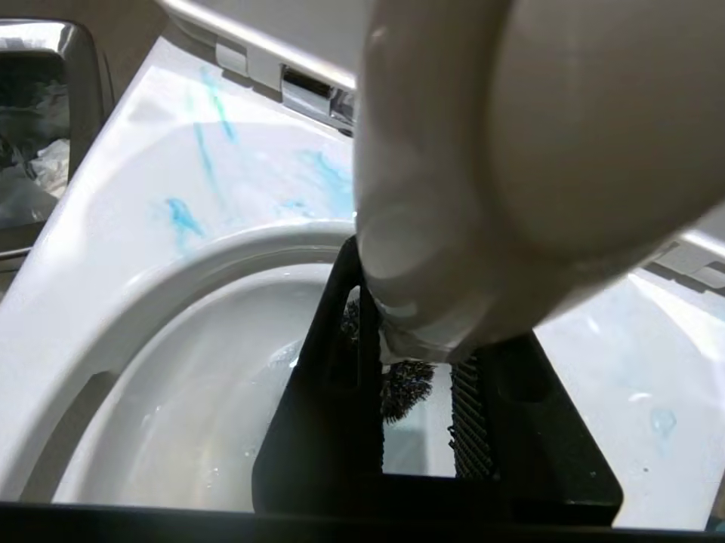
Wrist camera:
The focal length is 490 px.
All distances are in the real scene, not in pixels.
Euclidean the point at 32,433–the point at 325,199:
19.0 cm
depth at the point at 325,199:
27.2 cm
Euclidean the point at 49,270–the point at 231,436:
18.8 cm
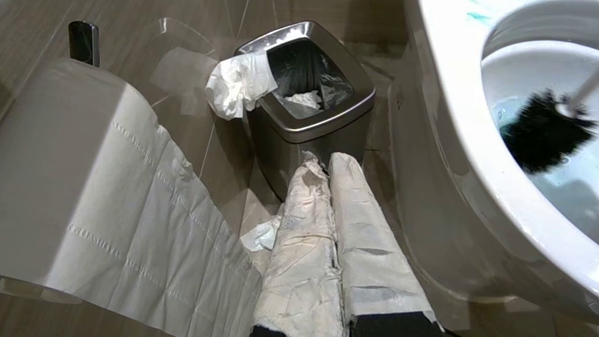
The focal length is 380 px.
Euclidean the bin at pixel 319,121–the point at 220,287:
32.7 cm
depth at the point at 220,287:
34.2 cm
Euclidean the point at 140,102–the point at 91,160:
4.8 cm
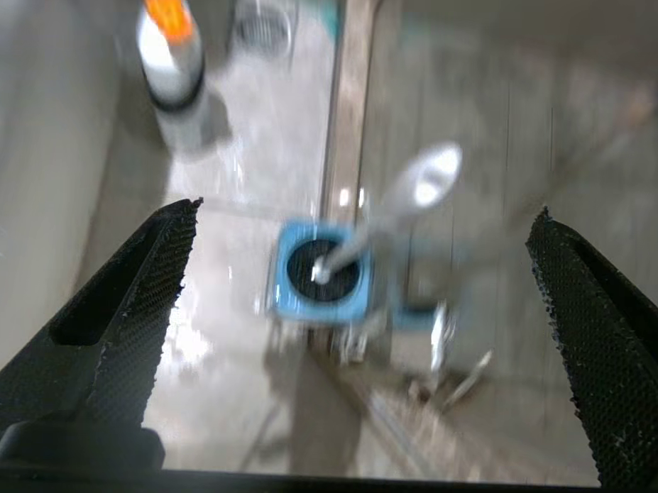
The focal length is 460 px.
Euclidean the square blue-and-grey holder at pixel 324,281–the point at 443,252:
27.0 cm
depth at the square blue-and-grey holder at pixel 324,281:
48.5 cm
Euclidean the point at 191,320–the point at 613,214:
69.9 cm
